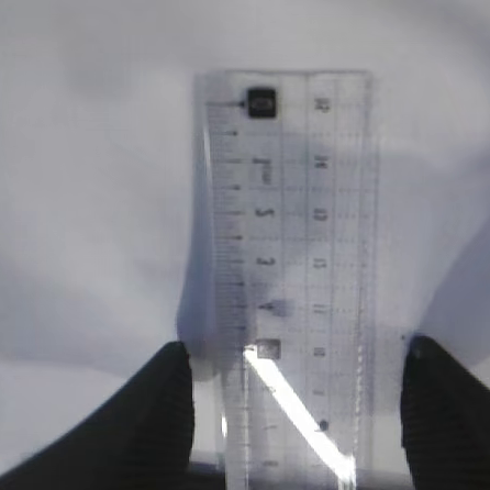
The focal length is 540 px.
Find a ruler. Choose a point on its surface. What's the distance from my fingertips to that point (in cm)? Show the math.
Where the fingertips would meet: at (293, 355), depth ≈ 12.1 cm
Ruler: at (288, 142), depth ≈ 9.7 cm
Forward = object depth - fingertip depth = 9.7 - 12.1 = -2.4 cm
Right of the fingertips ≈ -0.1 cm
Down from the fingertips ≈ -4.4 cm
Total distance = √(forward² + right² + down²) = √((-2.4)² + (-0.1)² + (-4.4)²) = 5.0 cm
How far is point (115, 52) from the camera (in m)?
0.09
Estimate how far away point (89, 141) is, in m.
0.10
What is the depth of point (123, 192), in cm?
10.5
